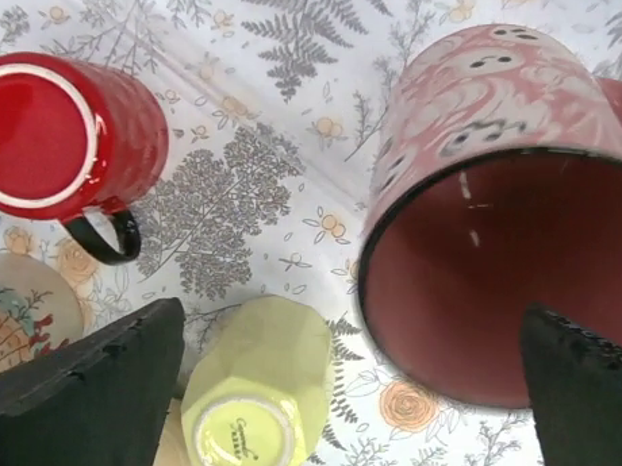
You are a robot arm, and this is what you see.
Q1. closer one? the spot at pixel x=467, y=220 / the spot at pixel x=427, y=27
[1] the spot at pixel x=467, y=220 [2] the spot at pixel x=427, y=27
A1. 1

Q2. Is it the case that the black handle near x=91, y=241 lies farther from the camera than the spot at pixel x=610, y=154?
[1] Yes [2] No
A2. 1

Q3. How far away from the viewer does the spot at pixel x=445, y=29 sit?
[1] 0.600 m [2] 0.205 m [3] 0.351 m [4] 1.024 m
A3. 3

